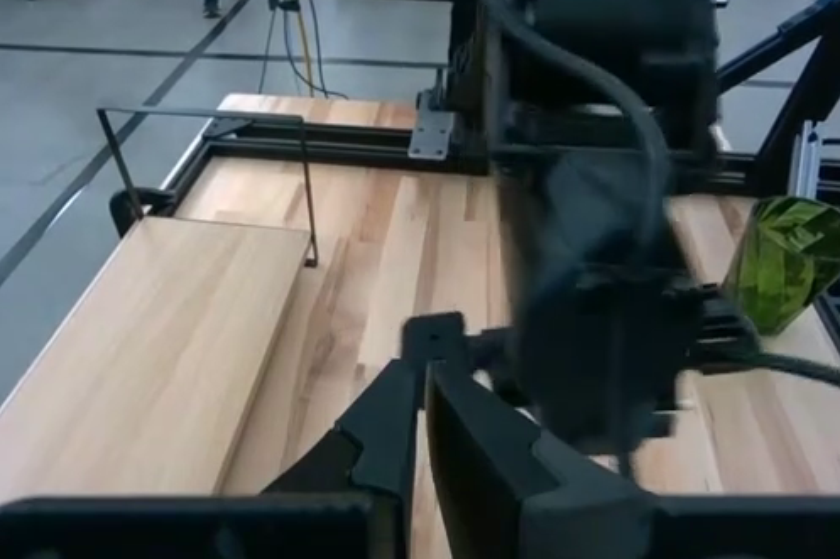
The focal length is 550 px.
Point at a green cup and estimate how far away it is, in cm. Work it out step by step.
Pixel: (801, 242)
Endpoints: (748, 218), (823, 292)
Span in pixels = sqrt((823 - 748)^2 + (292 - 218)^2) = 105 px
Real span ≈ 9.2 cm
Depth = focal length * real span / span in pixels = 550 * 9.2 / 105 = 48.2 cm
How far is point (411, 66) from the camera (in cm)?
306.7
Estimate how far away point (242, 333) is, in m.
0.522
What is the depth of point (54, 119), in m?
2.702
